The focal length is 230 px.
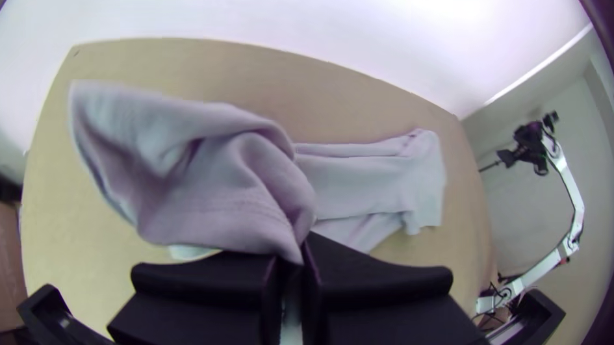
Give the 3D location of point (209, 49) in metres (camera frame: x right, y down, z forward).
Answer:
(-0.153, -0.199, 0.297)

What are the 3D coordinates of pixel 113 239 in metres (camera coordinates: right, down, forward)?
(-0.195, 0.069, 0.156)

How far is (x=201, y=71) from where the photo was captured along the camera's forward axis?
0.28m

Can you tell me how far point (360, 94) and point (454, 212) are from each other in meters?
0.38

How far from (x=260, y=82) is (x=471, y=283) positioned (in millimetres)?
712

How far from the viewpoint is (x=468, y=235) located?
0.50m

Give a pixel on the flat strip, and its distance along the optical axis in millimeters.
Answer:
(366, 180), 326 millimeters

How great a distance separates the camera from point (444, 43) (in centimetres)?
43.6

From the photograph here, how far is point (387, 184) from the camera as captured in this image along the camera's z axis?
35.0 cm

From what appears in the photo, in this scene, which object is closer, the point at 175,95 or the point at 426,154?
the point at 175,95

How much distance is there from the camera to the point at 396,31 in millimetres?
394

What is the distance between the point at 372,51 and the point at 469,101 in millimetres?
670

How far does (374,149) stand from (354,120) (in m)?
0.07

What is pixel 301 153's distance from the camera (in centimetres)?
30.0

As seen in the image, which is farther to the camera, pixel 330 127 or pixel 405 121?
pixel 405 121

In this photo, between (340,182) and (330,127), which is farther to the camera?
(330,127)

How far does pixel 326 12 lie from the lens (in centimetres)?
33.0

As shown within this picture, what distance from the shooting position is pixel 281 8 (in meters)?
0.30
